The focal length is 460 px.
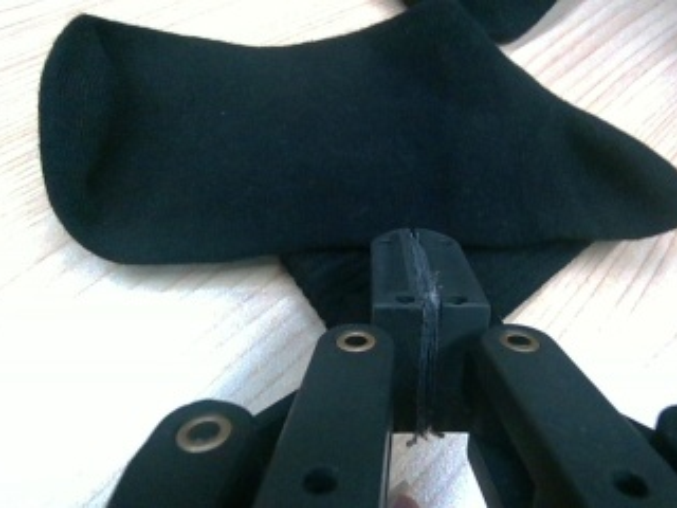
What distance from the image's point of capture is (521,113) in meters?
0.140

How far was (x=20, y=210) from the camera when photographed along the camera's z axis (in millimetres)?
132

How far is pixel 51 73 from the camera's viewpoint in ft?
0.434

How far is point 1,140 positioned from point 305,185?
0.310 ft

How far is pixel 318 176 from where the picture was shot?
0.126 m

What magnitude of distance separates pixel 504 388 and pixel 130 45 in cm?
14.8

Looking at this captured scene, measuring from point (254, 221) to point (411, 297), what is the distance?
0.214 ft

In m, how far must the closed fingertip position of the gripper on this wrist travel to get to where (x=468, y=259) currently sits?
0.017

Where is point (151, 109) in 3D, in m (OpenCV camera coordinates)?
(-0.055, -0.043, 0.140)

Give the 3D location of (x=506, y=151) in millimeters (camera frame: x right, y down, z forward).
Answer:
(51, -31, 136)

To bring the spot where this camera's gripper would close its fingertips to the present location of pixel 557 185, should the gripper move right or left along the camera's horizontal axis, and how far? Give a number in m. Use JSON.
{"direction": "right", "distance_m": 0.048}

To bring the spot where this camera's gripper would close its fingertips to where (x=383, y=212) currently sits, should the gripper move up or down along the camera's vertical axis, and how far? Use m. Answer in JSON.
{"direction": "up", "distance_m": 0.018}

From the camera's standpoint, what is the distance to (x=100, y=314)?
0.392 feet

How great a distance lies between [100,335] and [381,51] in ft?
0.390

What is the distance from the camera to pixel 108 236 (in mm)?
123

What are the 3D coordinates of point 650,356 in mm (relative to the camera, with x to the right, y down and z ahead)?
(85, 28, 118)

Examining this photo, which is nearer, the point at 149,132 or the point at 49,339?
the point at 49,339

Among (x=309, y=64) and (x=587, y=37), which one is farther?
(x=587, y=37)

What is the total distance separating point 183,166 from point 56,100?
3.6 centimetres

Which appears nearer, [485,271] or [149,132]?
[485,271]

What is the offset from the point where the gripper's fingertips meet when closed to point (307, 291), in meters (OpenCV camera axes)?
(-0.024, 0.002, 0.002)

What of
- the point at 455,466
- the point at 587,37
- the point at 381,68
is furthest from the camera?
the point at 587,37

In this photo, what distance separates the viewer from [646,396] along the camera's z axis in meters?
0.113

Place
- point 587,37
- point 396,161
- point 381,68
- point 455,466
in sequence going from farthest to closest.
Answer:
point 587,37, point 381,68, point 396,161, point 455,466

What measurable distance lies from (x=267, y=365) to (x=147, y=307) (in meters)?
0.035

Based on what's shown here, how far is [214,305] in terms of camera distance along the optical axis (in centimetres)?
12.2

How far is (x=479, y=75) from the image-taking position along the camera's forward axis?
0.142 m
